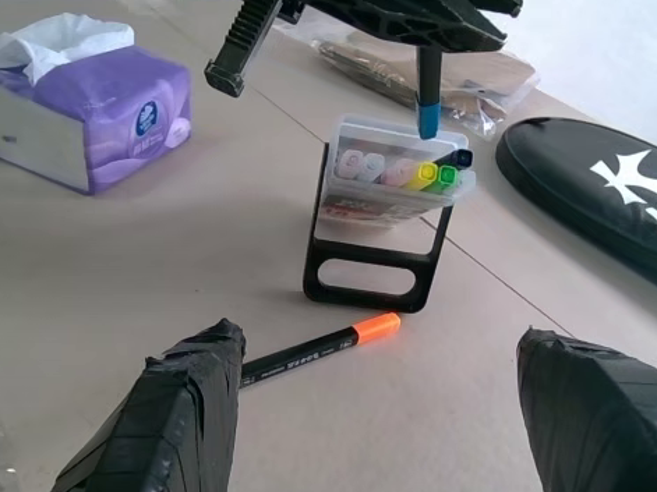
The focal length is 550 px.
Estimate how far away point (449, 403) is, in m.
0.27
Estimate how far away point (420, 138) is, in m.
0.26
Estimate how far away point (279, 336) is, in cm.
28.2
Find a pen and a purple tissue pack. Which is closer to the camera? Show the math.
Pen: pixel (380, 326), depth ~ 29.0 cm
Purple tissue pack: pixel (108, 113), depth ~ 32.7 cm
Compare the depths: 29.0 < 32.7
Answer: pen
